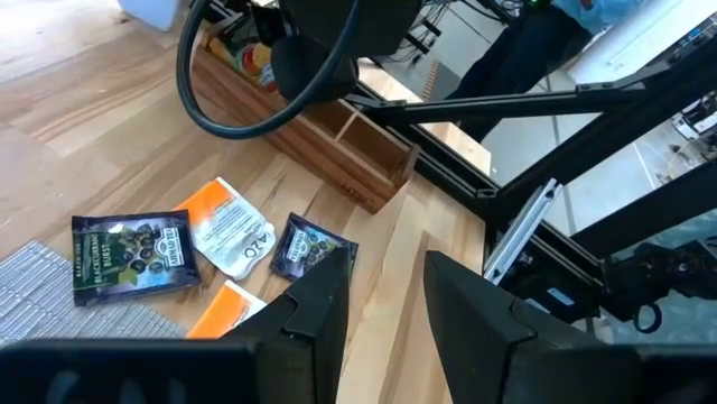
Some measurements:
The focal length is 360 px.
### In an unaltered print of this photo, which half, left or right, should you tell a friend to check for the white-and-orange sachet at pixel 230,229?
left

### Does a leftward nudge carry the white-and-orange sachet at pixel 230,229 toward the centre or away from the centre of the image?
away from the centre

